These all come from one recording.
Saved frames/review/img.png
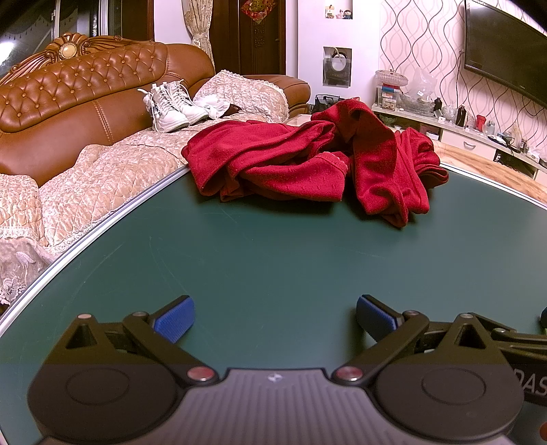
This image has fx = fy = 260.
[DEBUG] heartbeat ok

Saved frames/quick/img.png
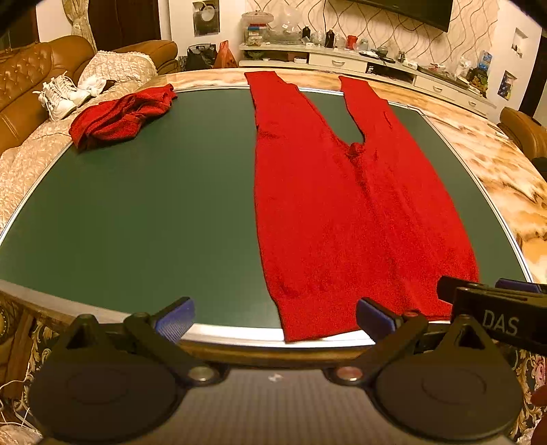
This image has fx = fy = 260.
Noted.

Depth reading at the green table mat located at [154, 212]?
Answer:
Measured from the camera, the green table mat located at [154, 212] is 285 millimetres away.
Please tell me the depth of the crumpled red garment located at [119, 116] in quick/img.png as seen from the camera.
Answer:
The picture puts the crumpled red garment located at [119, 116] in quick/img.png at a depth of 385 millimetres.
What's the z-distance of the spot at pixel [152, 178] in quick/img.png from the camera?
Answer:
The range from the camera to the spot at pixel [152, 178] in quick/img.png is 327 millimetres.
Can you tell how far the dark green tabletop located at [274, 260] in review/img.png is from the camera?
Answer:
Along the camera's viewing axis, the dark green tabletop located at [274, 260] in review/img.png is 174 millimetres out.
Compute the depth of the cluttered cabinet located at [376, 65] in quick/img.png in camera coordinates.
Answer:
Looking through the camera, the cluttered cabinet located at [376, 65] in quick/img.png is about 1668 millimetres away.
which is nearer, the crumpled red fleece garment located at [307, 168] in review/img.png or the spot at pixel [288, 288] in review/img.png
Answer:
Looking at the crumpled red fleece garment located at [307, 168] in review/img.png and the spot at pixel [288, 288] in review/img.png, what sits nearer the lens is the spot at pixel [288, 288] in review/img.png.
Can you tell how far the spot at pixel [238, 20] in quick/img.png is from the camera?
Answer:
In camera coordinates, the spot at pixel [238, 20] in quick/img.png has a depth of 1601 millimetres.
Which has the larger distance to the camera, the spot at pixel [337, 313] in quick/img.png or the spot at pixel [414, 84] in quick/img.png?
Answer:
Of the spot at pixel [337, 313] in quick/img.png and the spot at pixel [414, 84] in quick/img.png, the one sitting further away is the spot at pixel [414, 84] in quick/img.png.
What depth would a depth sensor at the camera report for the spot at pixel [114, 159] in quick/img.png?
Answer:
The spot at pixel [114, 159] in quick/img.png has a depth from the camera of 360 millimetres.
